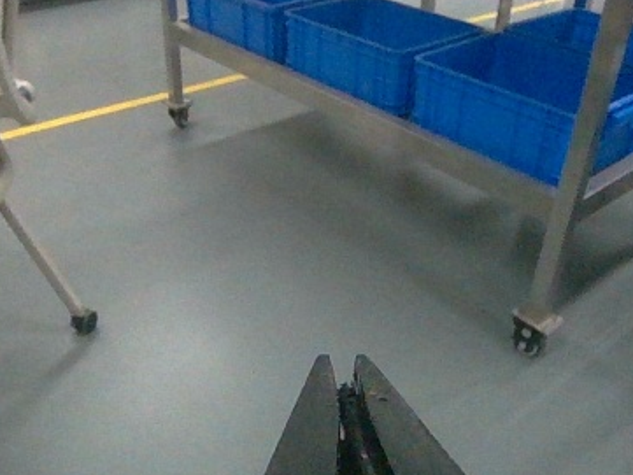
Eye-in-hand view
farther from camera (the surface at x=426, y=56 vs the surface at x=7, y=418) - The surface at x=426, y=56.
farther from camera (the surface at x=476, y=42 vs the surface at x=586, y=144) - The surface at x=476, y=42.
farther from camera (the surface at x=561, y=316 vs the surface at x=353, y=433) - The surface at x=561, y=316.
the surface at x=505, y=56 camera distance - 6 feet.
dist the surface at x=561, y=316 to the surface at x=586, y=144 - 2 feet.
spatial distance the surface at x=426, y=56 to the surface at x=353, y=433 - 5 feet.
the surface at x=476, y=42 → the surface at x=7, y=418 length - 4 feet.
